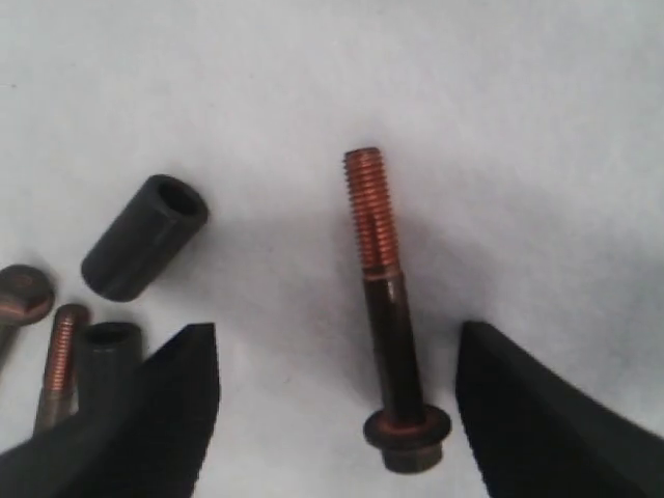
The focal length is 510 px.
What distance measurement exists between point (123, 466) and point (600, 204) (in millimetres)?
100

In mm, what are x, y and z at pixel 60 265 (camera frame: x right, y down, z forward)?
(-83, 12, 157)

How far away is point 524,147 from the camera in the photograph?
11.1cm

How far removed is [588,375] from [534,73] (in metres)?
0.067

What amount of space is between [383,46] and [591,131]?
0.048 m

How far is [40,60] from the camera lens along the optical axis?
14.8 cm

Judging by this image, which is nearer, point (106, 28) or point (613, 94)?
point (613, 94)

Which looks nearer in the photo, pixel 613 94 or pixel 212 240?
pixel 613 94

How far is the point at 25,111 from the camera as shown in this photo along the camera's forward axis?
0.152 m

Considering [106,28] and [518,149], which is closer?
[518,149]

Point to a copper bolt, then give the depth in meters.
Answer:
[386,312], 0.111 meters

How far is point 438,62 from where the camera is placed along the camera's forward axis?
0.114 meters

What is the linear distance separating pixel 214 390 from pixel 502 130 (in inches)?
3.38

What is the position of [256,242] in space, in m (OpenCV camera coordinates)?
(-0.020, 0.004, 0.135)

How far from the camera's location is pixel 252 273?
13.7 centimetres

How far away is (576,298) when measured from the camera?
11.2 cm

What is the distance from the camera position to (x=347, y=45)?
0.119m

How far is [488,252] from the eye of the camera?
117mm
